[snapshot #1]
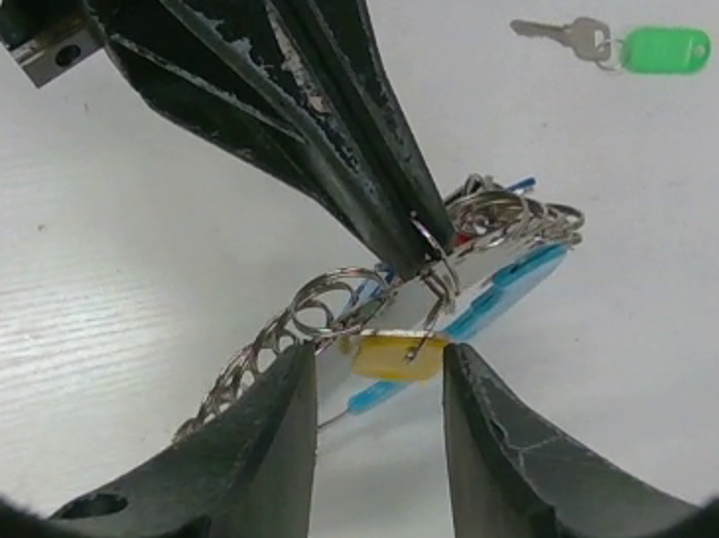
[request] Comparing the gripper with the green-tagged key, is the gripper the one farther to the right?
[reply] nope
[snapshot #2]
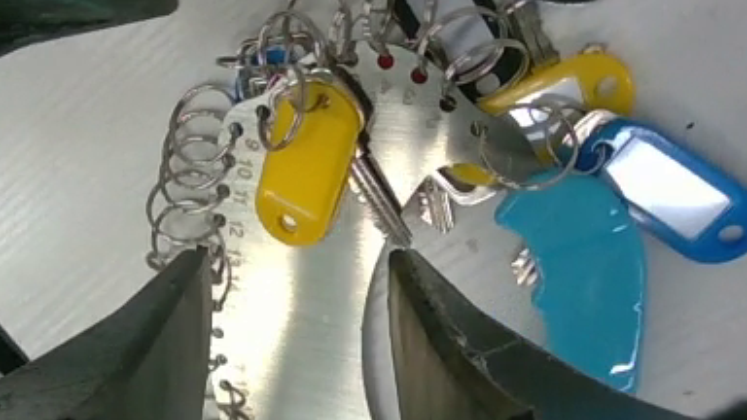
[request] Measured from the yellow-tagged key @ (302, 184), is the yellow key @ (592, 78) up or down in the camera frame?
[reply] up
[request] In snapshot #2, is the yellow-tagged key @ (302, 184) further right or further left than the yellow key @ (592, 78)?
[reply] left
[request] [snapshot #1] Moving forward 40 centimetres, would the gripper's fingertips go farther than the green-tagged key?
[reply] yep
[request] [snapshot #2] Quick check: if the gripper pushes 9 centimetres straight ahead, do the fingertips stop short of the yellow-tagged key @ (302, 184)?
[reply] nope
